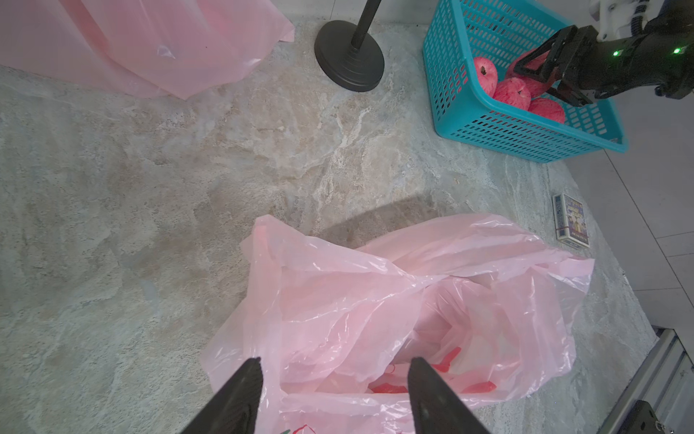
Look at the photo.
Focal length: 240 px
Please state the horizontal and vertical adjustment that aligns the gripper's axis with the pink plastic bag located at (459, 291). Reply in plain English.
The alignment correction needed for the pink plastic bag located at (459, 291) in the gripper's own frame is 14.4 cm right and 10.9 cm down.
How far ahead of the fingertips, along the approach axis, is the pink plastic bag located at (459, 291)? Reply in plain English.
Counting only the direction the gripper points, the pink plastic bag located at (459, 291) is ahead of the jaw tips by 16.3 cm.
